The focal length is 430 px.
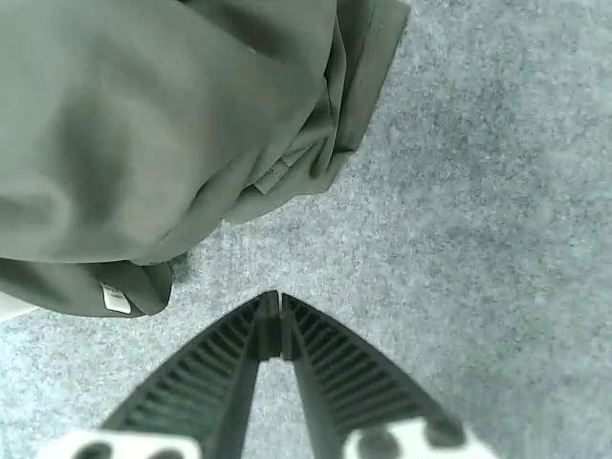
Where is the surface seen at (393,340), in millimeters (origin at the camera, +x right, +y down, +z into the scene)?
(53, 66, 257)

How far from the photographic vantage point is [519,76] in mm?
237

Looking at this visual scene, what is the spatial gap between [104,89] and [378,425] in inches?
4.05

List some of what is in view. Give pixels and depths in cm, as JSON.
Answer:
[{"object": "small white label", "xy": [115, 298], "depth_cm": 19.2}]

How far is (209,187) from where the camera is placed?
0.175 m

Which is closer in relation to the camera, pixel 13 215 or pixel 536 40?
pixel 13 215

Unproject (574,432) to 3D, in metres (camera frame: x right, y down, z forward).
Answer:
(0.165, 0.124, 0.264)

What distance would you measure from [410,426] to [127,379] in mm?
236

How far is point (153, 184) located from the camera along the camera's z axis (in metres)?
0.140

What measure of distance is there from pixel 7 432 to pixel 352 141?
281 millimetres

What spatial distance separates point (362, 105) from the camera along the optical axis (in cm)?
23.5

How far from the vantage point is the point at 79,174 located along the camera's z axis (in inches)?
4.81

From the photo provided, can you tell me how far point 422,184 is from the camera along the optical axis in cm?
24.5

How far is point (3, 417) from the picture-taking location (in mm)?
270

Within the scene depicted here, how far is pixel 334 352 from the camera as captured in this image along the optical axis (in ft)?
0.335

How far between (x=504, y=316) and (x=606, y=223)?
78 mm

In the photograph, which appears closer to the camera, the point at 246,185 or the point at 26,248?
the point at 26,248

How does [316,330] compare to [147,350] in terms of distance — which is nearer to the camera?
[316,330]
